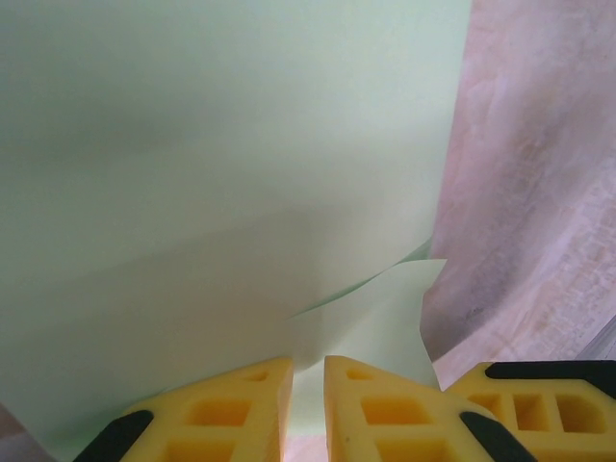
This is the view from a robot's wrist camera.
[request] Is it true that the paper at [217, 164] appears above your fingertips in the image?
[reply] Yes.
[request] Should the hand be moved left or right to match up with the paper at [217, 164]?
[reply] Left.
